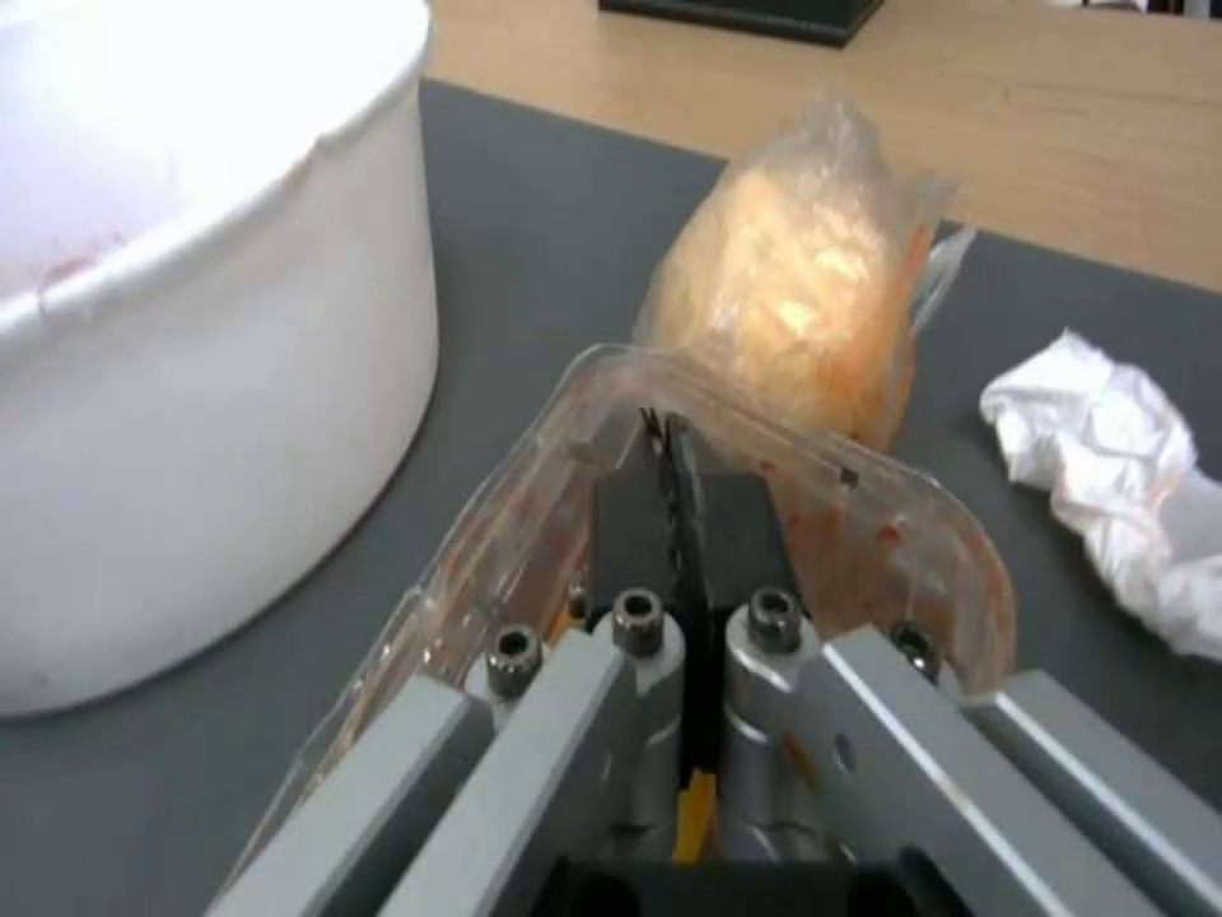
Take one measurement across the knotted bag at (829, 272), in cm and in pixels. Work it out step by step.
True size ≈ 6.6 cm
Edge pixels: (702, 200), (912, 319)
Size in the image = √((912 - 702)² + (319 - 200)²) = 241 px
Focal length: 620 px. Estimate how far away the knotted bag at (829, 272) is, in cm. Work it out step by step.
Distance from the camera = focal length · true size / size in the image = 620 · 6.6 / 241 = 17.0 cm
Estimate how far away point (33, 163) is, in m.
0.242
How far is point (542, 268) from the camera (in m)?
0.274
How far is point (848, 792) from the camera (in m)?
0.078
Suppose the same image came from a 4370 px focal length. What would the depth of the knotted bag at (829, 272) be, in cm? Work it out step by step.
Distance from the camera = focal length · true size / size in the image = 4370 · 6.6 / 241 = 119.7 cm
